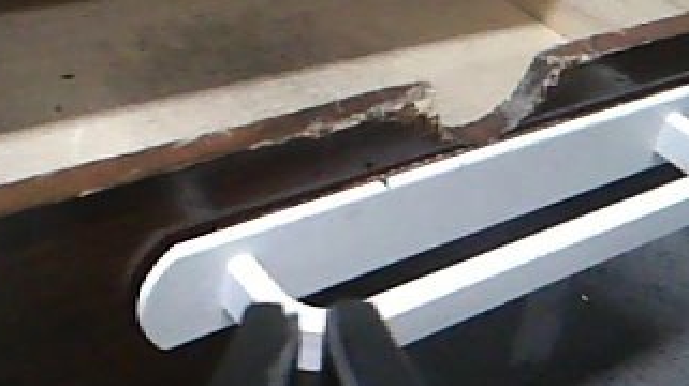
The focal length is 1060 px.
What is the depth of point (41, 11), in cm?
40.5
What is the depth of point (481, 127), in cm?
28.8
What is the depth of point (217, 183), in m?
0.234
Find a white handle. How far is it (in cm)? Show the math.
Pixel: (318, 243)
Edge pixels: (416, 167), (464, 319)
Size in pixels = √((464 - 416)² + (319 - 167)²) = 159 px
Real size ≈ 3.9 cm
Depth = focal length · real size / size in pixels = 1060 · 3.9 / 159 = 26.0 cm
